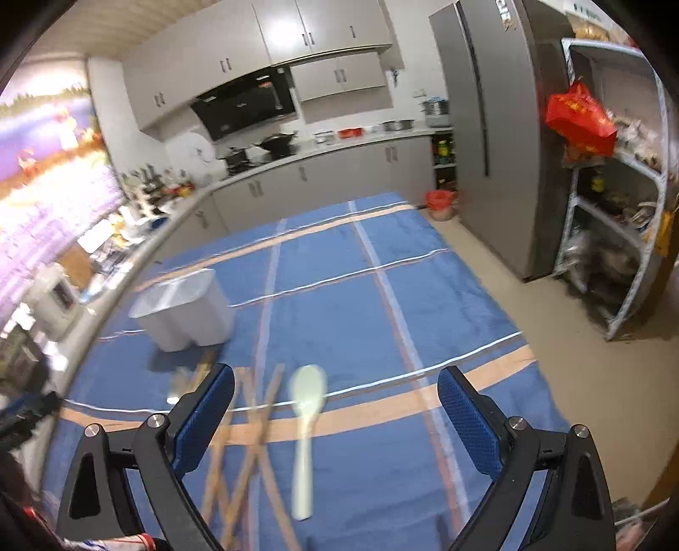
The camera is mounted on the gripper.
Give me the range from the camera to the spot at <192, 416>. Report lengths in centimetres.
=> 7.2 cm.
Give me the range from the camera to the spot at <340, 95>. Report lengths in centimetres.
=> 201.9 cm.
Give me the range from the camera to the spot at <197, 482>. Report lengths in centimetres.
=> 20.3 cm.
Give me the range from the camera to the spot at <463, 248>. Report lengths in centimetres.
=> 169.9 cm.
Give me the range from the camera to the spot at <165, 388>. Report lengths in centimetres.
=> 31.8 cm.
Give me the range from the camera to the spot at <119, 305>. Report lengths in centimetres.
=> 81.1 cm.
